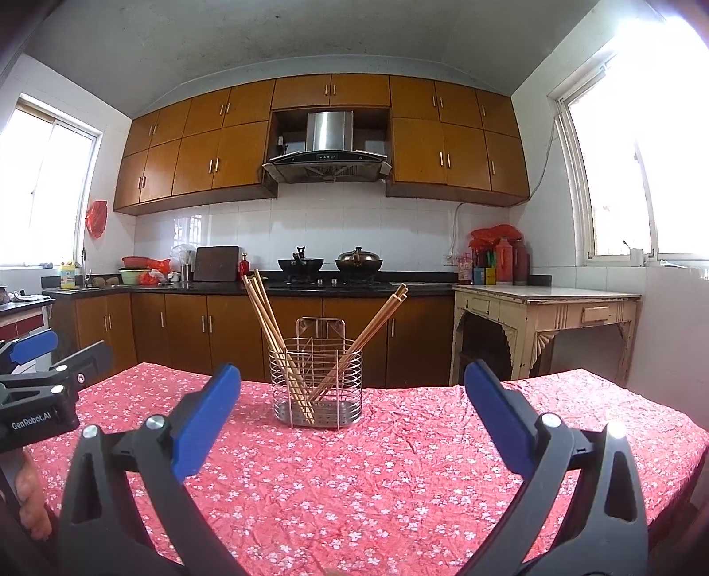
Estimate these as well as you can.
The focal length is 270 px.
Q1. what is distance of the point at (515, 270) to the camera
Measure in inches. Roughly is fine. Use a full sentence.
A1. The point at (515, 270) has a depth from the camera of 69 inches.

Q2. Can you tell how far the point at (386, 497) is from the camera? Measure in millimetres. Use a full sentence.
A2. The z-distance from the camera to the point at (386, 497) is 237 millimetres.

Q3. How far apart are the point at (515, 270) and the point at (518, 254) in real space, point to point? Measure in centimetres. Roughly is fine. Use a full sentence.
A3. Measured in 3D, the distance from the point at (515, 270) to the point at (518, 254) is 12 centimetres.

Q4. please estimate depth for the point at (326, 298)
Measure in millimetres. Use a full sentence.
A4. From the viewpoint of this photo, the point at (326, 298) is 1551 millimetres away.

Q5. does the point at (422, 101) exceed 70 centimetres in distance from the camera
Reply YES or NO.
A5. YES

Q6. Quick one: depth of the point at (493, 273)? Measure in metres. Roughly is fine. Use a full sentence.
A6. Relative to the camera, the point at (493, 273) sits at a depth of 1.86 metres.

